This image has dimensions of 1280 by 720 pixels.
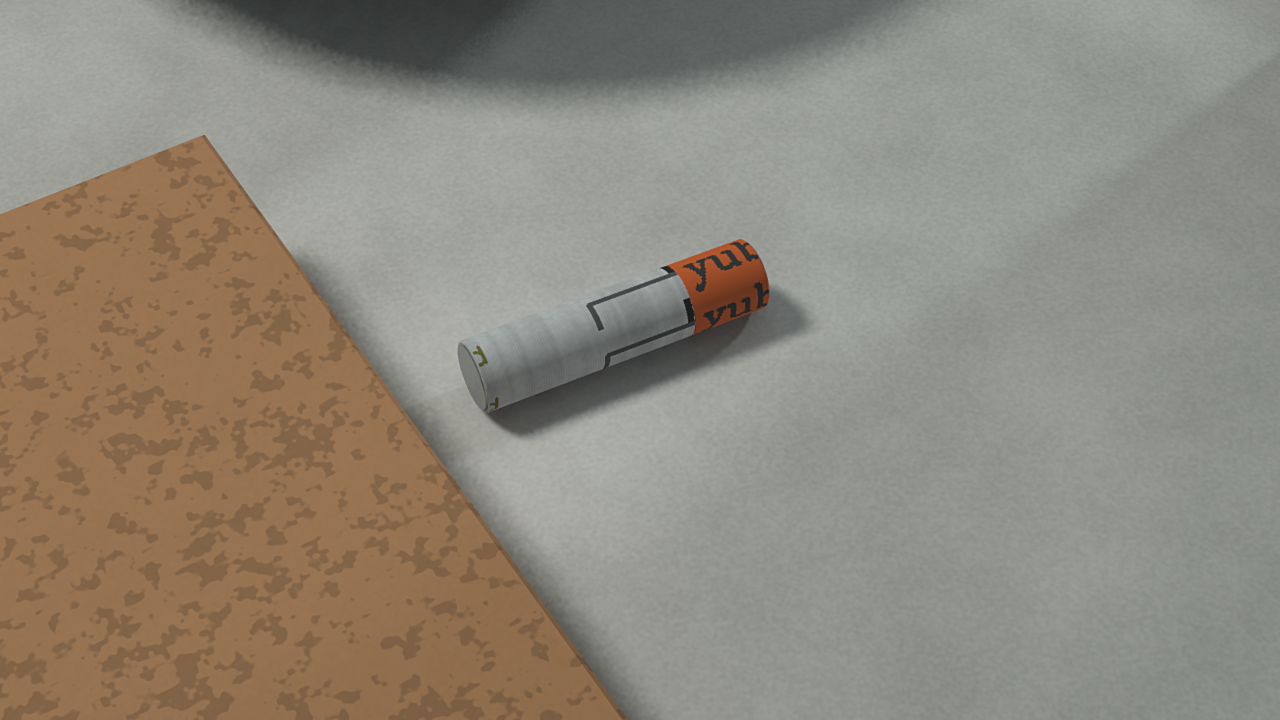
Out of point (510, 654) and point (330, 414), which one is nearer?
point (510, 654)

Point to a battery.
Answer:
(612, 325)

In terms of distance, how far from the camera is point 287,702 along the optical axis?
20.7 cm

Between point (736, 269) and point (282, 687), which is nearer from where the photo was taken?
point (282, 687)

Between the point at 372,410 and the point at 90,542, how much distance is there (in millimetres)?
37

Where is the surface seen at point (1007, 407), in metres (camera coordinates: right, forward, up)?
(0.051, 0.262, -0.007)

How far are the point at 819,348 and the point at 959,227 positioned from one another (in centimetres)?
3.3

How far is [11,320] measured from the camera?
9.56 inches

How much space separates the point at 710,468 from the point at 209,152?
8.2cm

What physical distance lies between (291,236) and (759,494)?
0.083 metres

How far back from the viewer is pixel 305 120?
0.300m

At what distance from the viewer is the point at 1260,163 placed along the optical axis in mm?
295

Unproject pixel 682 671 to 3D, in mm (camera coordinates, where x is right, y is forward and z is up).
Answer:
(5, 234, -39)

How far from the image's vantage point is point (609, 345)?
10.21 inches

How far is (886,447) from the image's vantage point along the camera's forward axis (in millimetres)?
258

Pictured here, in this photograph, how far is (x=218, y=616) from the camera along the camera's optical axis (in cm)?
21.4

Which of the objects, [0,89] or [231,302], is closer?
[231,302]

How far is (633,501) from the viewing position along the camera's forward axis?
251 millimetres
